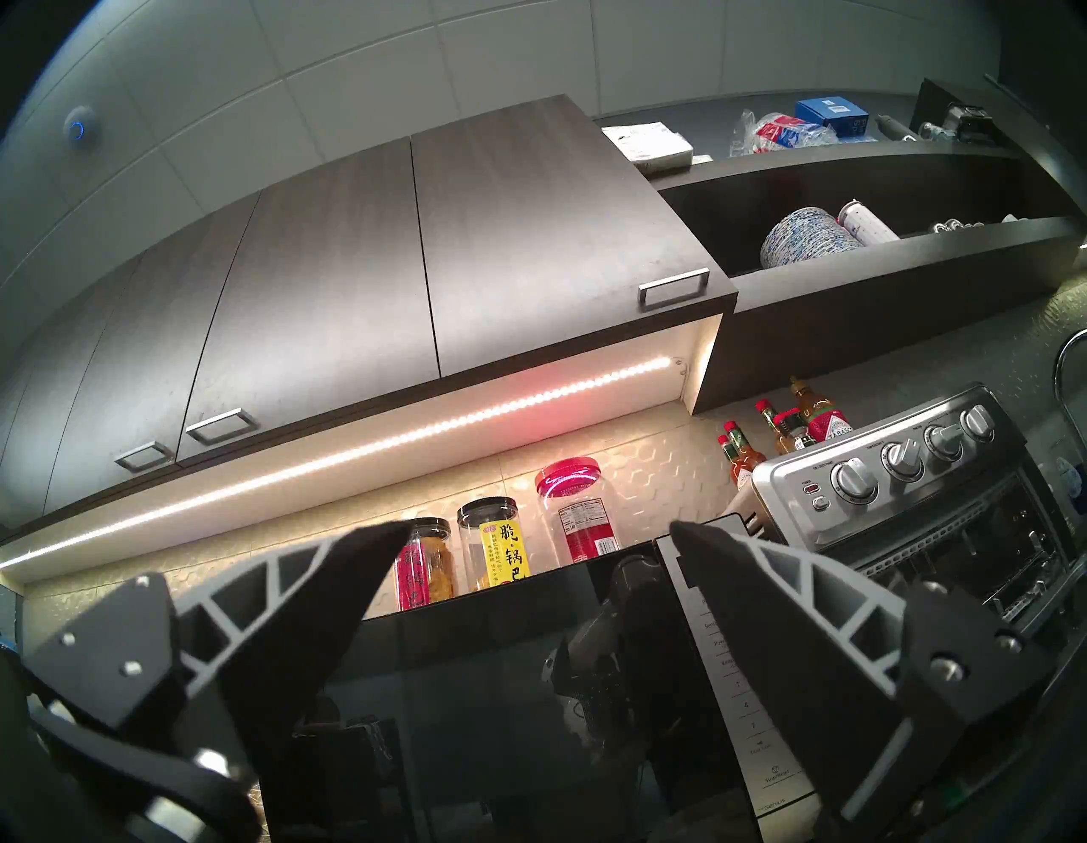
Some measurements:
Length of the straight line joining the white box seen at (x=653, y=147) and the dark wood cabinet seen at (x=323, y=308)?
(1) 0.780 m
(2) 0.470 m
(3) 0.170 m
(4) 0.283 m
1
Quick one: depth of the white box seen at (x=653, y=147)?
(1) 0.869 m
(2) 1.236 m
1
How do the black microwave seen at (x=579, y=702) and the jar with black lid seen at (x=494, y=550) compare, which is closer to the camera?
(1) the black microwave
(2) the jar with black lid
1
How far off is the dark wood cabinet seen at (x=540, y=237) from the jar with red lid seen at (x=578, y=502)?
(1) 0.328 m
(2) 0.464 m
2
